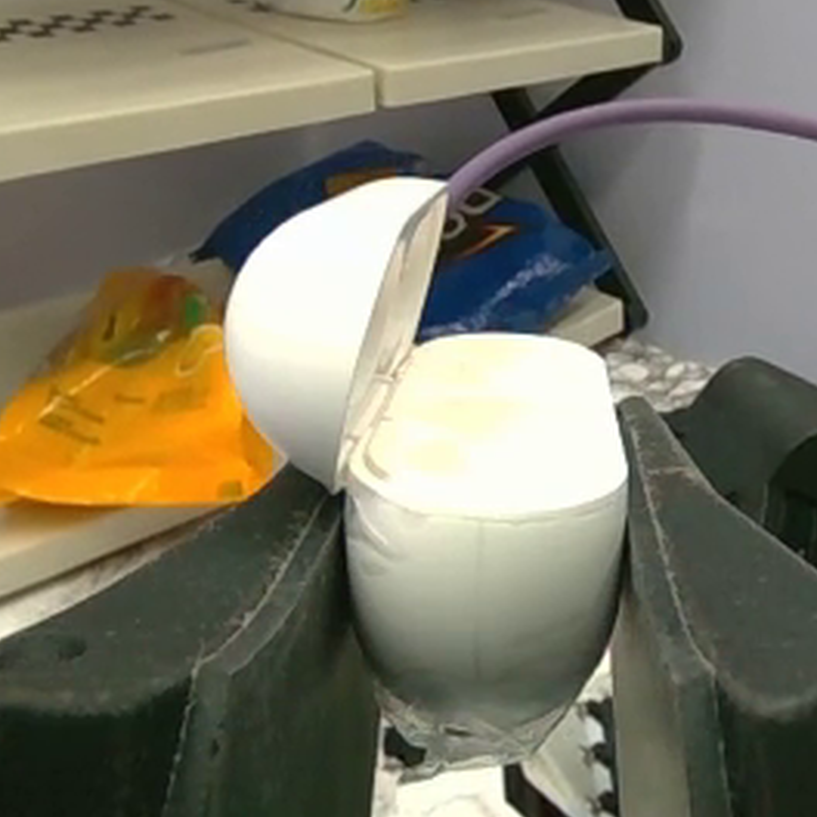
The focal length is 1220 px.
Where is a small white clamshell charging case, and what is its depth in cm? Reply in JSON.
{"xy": [471, 453], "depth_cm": 10.3}
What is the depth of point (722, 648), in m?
0.076
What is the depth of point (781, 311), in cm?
89.2
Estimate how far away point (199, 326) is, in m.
0.620
